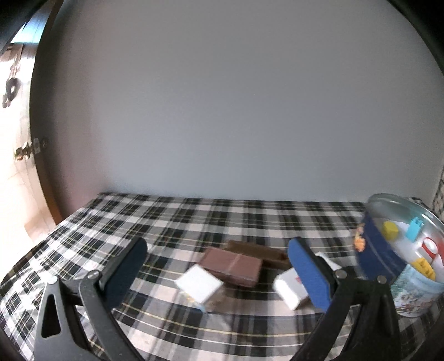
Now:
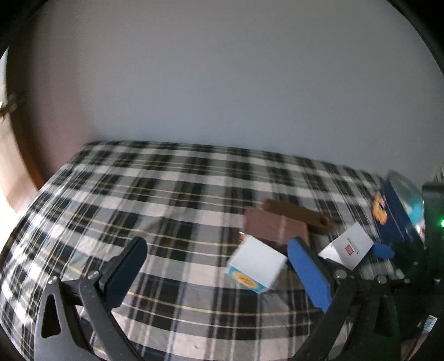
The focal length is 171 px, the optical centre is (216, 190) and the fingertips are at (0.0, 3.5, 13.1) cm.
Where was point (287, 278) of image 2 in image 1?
[234, 303]
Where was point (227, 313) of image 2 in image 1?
[176, 323]
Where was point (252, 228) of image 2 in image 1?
[205, 262]
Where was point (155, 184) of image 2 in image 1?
[147, 229]
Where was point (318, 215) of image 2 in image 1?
[279, 252]
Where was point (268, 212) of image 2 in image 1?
[225, 251]
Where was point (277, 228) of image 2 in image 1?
[229, 262]
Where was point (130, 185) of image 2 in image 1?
[129, 229]
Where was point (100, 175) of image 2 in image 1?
[108, 219]
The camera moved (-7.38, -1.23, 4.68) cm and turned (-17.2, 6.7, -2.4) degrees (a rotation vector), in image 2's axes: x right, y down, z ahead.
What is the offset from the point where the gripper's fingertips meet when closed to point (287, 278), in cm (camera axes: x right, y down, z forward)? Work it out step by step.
In image 1: (234, 303)
Lens distortion: too large to triangulate
Depth ≈ 14.1 cm
Right of the camera ≈ 6.9 cm
Down from the camera ≈ 8.6 cm
From the fingertips = (right, down, depth) - fingertips = (6.9, 8.6, 14.1) - (0.0, 3.5, 13.1) = (6.9, 5.1, 1.0) cm
If I closed now, would that point be between the fingertips? no
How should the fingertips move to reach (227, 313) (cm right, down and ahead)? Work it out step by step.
In image 1: (176, 323)
Lens distortion: too large to triangulate
Depth ≈ 11.6 cm
Right of the camera ≈ 0.9 cm
Down from the camera ≈ 10.3 cm
From the fingertips = (right, down, depth) - fingertips = (0.9, 10.3, 11.6) - (0.0, 3.5, 13.1) = (0.9, 6.8, -1.5) cm
If I closed now, would that point be between the fingertips? no
